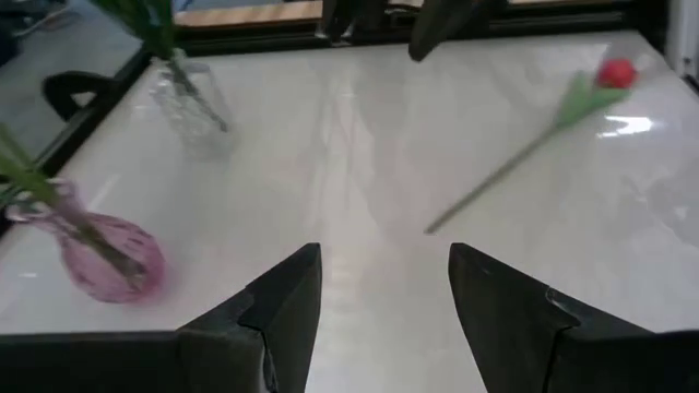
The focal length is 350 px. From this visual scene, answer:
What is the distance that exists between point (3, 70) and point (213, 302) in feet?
11.23

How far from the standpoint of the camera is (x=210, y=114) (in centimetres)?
38.2

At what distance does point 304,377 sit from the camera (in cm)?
8.6

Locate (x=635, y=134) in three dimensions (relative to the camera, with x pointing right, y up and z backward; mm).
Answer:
(285, 66, -353)

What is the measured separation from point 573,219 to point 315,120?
288 mm

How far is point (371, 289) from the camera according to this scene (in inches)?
10.99

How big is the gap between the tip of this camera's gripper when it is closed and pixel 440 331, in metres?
0.17

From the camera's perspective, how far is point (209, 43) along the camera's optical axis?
565 mm

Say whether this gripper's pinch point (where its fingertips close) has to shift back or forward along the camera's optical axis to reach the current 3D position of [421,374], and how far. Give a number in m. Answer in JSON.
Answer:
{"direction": "forward", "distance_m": 0.126}

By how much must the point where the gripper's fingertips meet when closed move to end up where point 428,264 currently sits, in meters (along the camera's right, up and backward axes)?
(0.051, -0.034, -0.177)

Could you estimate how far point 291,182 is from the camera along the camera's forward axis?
0.36 meters

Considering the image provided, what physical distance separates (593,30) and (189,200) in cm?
56.6

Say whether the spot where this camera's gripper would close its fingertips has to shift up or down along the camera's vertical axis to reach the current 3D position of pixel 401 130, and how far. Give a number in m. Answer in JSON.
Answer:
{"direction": "up", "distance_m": 0.097}

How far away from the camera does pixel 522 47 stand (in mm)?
479

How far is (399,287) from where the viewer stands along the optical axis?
277 millimetres

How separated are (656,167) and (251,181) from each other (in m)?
0.39

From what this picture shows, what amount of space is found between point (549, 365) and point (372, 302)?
0.716 ft

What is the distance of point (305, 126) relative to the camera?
421mm

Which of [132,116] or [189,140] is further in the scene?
[132,116]

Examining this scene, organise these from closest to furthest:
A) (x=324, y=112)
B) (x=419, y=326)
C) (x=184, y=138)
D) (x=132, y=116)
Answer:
(x=419, y=326) < (x=184, y=138) < (x=324, y=112) < (x=132, y=116)

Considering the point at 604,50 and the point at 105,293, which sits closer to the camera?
the point at 105,293

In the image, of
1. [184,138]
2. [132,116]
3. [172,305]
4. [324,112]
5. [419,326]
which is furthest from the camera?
[132,116]

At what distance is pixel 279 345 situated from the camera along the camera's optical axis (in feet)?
0.21

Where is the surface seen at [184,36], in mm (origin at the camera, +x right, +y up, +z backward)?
(-284, 275, -589)

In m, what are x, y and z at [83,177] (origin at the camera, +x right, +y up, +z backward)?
(-0.312, 0.026, -0.405)

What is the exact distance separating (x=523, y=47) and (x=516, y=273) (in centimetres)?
49.5

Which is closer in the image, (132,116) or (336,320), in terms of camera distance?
(336,320)
